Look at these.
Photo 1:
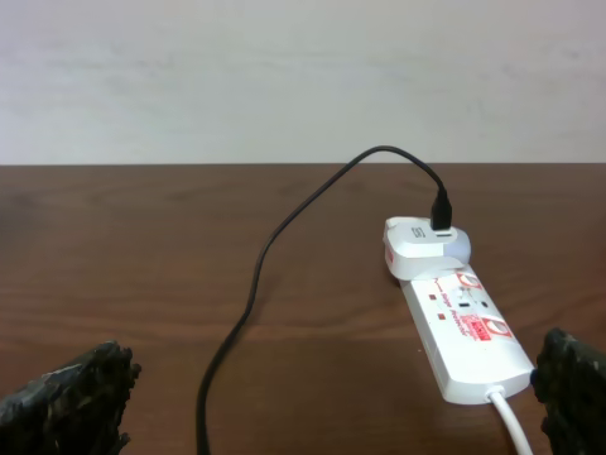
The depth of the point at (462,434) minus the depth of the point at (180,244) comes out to -7 in.
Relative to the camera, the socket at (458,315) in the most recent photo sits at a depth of 12 in.
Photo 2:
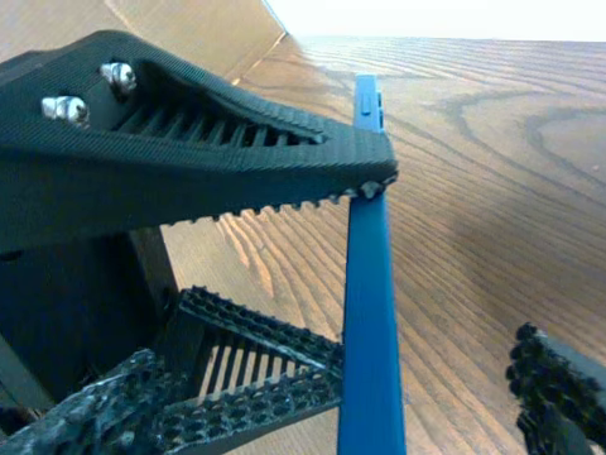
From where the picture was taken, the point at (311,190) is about 3 in away.
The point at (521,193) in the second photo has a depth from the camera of 11 in.
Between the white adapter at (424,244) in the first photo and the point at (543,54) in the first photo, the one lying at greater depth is the point at (543,54) in the first photo.
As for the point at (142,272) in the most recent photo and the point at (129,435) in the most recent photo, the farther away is the point at (142,272) in the most recent photo.
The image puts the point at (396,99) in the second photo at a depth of 18 in.
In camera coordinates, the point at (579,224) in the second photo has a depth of 10 in.
